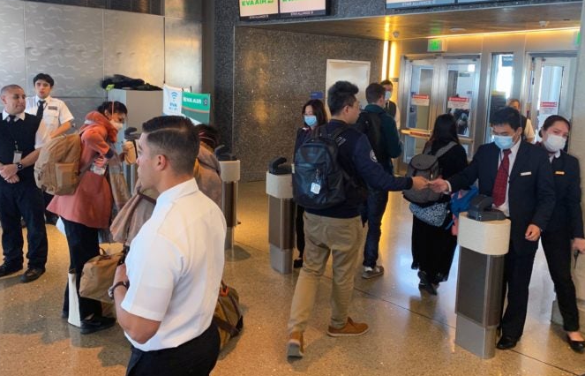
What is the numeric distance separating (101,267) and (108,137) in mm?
1076

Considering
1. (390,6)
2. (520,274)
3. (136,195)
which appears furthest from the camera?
(390,6)

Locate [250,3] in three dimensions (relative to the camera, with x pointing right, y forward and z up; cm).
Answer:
(-61, 855, 265)

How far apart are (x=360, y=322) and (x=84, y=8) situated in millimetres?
6219

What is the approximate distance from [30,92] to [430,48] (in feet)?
21.3

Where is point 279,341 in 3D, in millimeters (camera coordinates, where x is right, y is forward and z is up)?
(-89, 3983, -1030)

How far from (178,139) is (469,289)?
2590mm

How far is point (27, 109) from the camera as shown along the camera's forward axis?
7104 mm

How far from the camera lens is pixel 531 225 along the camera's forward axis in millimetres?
3688

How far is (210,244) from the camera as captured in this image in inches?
73.5

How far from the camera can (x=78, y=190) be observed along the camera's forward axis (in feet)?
12.9

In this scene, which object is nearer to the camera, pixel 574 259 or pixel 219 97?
pixel 574 259

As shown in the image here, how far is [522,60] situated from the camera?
9.04m

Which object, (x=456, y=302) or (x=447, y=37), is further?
(x=447, y=37)

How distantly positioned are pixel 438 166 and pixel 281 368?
1.93m

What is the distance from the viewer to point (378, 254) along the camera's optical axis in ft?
18.1

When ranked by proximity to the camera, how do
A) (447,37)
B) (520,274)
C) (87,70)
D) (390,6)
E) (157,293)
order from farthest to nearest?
(447,37)
(87,70)
(390,6)
(520,274)
(157,293)

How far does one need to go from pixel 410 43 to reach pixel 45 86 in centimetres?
654

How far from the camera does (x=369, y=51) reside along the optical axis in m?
10.9

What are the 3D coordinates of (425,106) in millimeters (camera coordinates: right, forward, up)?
(2459, 10871, 1505)

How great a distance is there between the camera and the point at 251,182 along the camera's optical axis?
9.89 metres

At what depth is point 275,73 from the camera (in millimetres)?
9787

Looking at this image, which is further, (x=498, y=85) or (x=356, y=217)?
(x=498, y=85)
